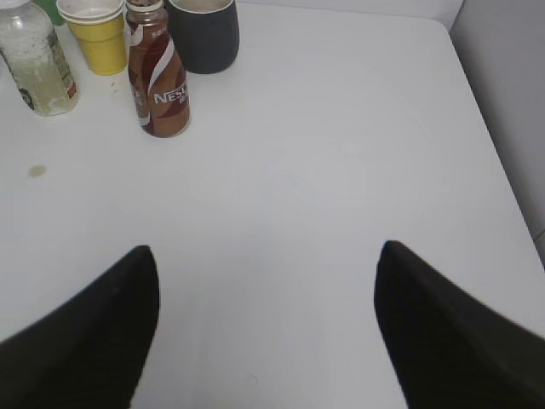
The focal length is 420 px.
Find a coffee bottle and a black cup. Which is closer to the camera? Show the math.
Coffee bottle: pixel (156, 68), depth ≈ 39.1 cm
Black cup: pixel (203, 25), depth ≈ 47.7 cm
Comparison: 39.1 < 47.7
Answer: coffee bottle
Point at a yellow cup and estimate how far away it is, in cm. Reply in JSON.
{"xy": [100, 40], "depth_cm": 47.5}
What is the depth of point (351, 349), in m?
0.339
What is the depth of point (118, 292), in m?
0.091
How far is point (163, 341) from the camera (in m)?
0.333
